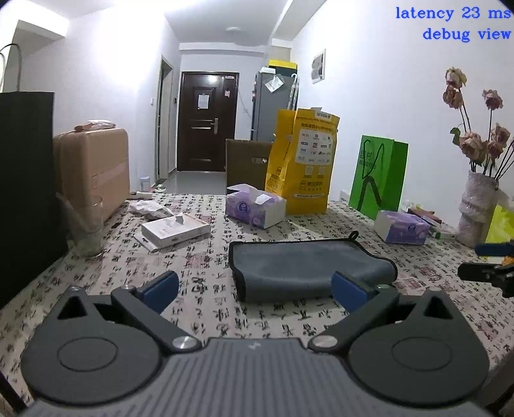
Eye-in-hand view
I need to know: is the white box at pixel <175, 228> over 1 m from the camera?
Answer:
No
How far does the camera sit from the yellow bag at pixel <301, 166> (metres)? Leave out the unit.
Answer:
0.64
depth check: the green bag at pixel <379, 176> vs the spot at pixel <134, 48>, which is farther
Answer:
spot at pixel <134, 48>
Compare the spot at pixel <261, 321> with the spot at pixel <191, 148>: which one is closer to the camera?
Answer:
spot at pixel <261, 321>
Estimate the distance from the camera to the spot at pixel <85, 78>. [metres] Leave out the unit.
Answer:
2.06
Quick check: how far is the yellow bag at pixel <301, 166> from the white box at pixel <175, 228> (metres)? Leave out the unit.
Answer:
0.36
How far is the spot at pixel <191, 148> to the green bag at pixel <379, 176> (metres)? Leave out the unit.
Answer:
4.45
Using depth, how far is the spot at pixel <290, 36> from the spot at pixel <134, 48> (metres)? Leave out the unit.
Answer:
2.31
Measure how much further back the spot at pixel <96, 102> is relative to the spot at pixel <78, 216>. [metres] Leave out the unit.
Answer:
1.85
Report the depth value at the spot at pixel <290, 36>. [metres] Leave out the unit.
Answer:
2.96
